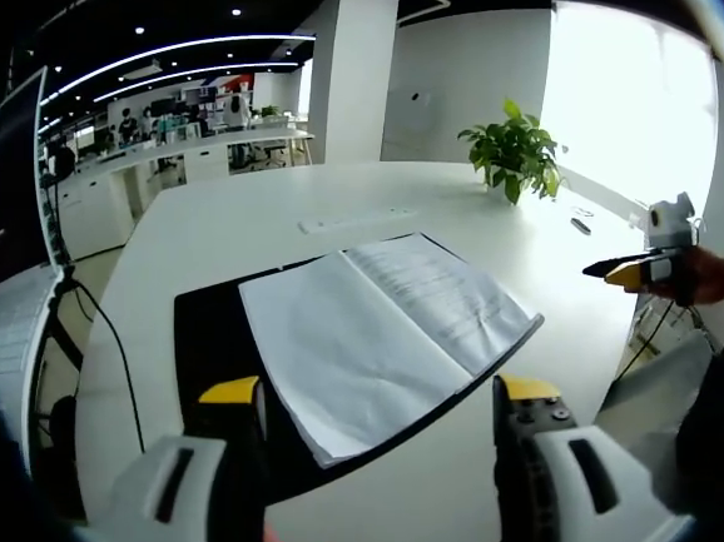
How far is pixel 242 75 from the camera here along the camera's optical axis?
15.989 feet

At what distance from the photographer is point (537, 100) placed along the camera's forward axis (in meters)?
1.692

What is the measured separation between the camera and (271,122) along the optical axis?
381.7 cm

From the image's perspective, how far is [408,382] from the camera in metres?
0.258

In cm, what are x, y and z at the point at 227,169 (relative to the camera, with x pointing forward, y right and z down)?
(199.0, -120.1, -87.5)

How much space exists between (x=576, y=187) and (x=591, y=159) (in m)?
0.314

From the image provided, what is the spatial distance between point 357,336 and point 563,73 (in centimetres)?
280.9

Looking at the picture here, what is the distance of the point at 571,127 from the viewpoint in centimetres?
152.5

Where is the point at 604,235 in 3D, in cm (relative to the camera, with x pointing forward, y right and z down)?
(71.9, 97.0, -13.0)

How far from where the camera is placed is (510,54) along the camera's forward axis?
168.1 cm

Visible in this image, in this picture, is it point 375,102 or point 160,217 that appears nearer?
point 160,217

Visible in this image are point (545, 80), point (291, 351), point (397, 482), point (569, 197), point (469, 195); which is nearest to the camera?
point (397, 482)

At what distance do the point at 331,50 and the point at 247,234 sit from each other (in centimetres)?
270.7

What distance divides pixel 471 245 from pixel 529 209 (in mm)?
506

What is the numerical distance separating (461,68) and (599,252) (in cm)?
282.1

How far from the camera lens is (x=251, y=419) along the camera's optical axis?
7.4 centimetres

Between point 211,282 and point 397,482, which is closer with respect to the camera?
point 397,482

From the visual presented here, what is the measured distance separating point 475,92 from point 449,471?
3.154m

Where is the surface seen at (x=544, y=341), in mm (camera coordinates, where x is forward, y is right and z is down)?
(307, 262, 106)

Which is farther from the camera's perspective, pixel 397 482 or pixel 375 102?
pixel 375 102

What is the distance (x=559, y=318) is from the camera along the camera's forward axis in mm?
345

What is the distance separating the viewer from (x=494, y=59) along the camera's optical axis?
1854 mm

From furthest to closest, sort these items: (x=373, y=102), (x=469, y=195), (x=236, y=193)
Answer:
(x=373, y=102) → (x=469, y=195) → (x=236, y=193)
